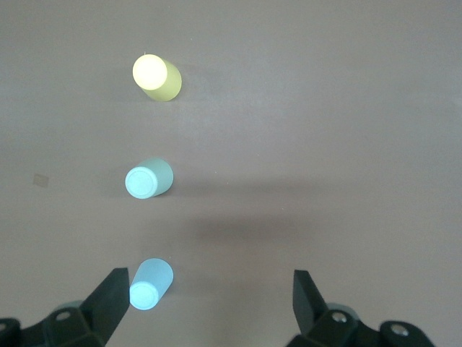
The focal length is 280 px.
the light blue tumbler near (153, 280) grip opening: 6.3 centimetres
